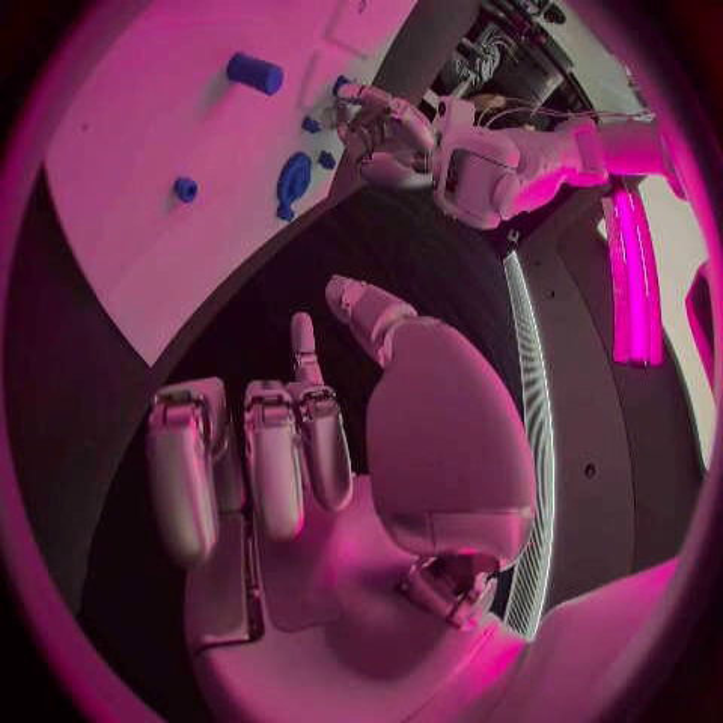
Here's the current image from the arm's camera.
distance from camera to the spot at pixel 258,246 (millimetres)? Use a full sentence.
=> The depth of the spot at pixel 258,246 is 254 mm.
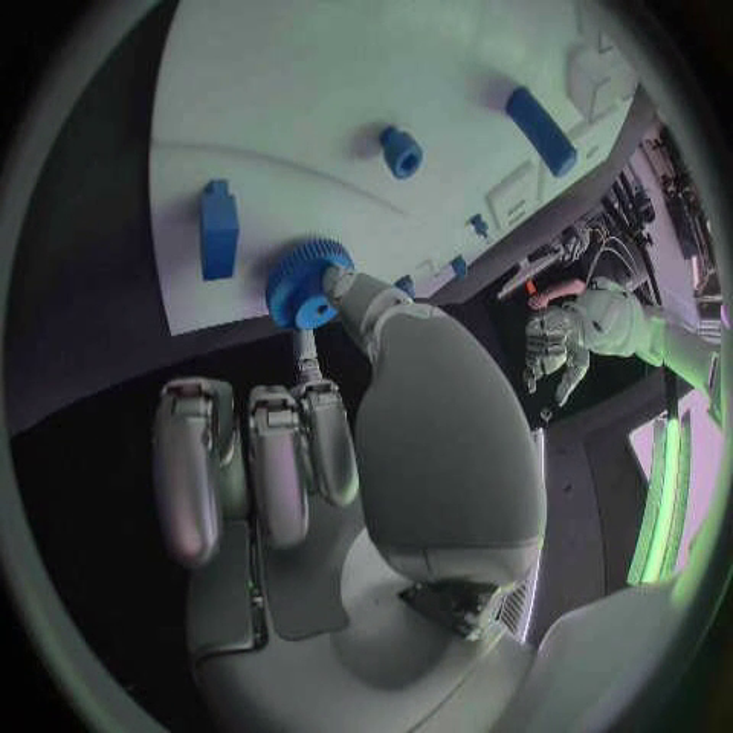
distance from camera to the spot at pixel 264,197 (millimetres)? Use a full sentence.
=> The depth of the spot at pixel 264,197 is 69 mm.
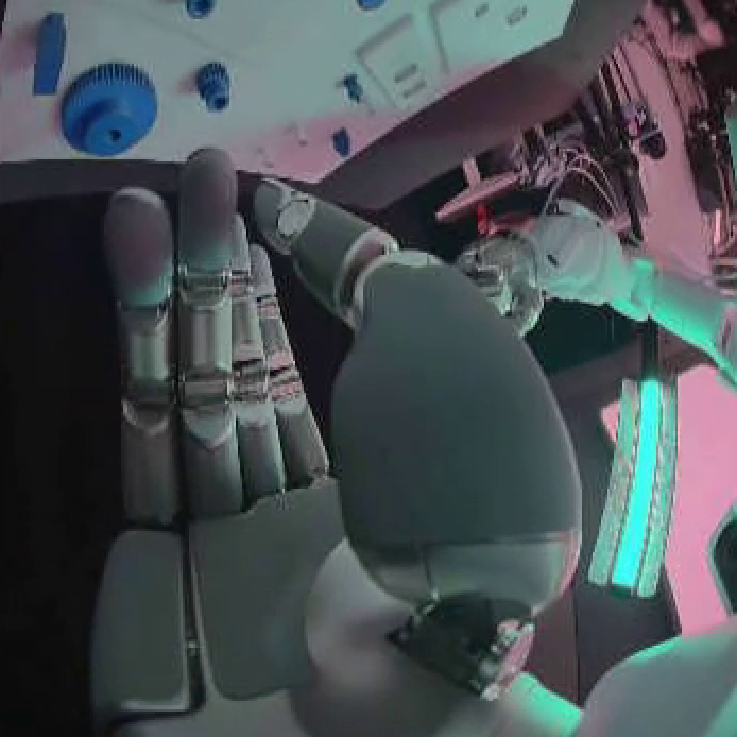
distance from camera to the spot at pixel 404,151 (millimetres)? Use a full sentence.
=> The depth of the spot at pixel 404,151 is 421 mm.
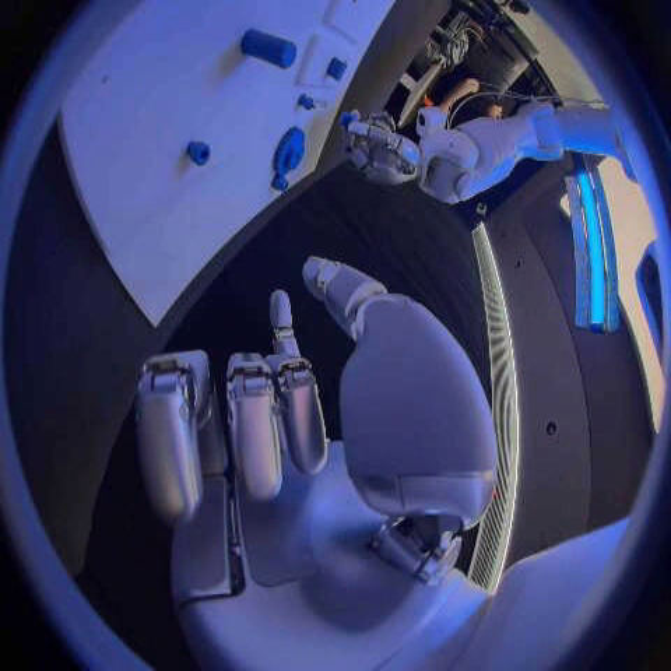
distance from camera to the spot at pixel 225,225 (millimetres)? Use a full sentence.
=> The depth of the spot at pixel 225,225 is 198 mm.
